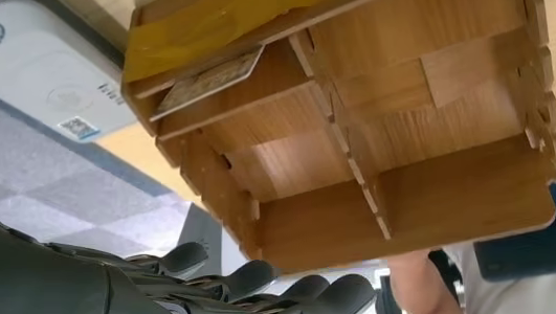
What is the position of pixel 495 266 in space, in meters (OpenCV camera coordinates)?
(0.213, 0.108, 0.449)

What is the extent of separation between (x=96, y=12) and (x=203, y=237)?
119.9 centimetres

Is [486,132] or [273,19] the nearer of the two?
[273,19]

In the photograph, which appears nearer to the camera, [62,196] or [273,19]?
[273,19]

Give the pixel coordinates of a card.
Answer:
(209,82)

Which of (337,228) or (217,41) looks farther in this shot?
(337,228)

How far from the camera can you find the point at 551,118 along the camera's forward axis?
0.718ft

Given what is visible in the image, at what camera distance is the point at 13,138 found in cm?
160.2

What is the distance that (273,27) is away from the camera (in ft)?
0.681

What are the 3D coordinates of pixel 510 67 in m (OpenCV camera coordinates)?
(0.122, -0.047, 0.246)

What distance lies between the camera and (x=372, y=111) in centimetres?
26.4

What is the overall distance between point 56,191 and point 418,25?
205.3 cm

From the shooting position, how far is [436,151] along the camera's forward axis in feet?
0.963

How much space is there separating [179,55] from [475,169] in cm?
18.8

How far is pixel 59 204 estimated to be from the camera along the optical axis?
2.067m

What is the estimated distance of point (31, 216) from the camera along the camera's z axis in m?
2.148

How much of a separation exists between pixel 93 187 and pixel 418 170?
1.907 metres

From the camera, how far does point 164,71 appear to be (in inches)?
9.01
